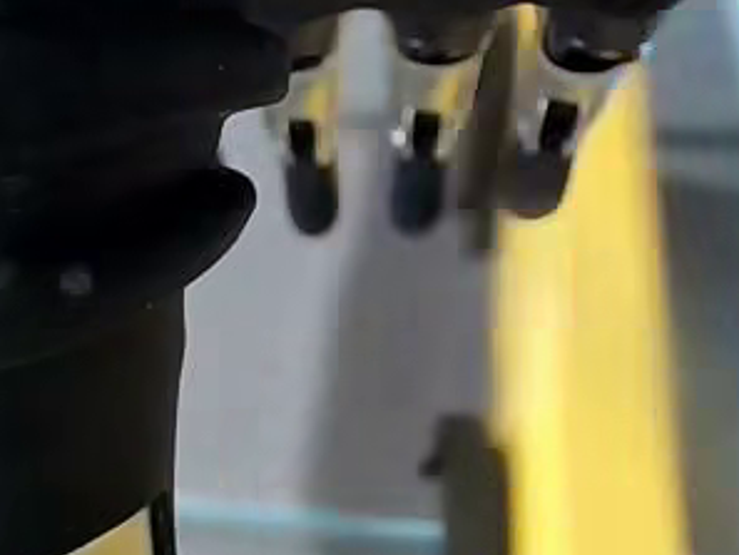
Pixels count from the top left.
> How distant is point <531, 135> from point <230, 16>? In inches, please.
4.3 inches
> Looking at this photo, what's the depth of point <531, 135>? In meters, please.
It's roughly 0.164 meters from the lens.
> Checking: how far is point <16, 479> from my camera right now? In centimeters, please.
Maybe 6.9 centimeters.
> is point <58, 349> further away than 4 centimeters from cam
Yep
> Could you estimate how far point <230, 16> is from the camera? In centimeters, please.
6.6 centimeters from the camera.
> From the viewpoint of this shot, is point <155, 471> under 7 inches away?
Yep
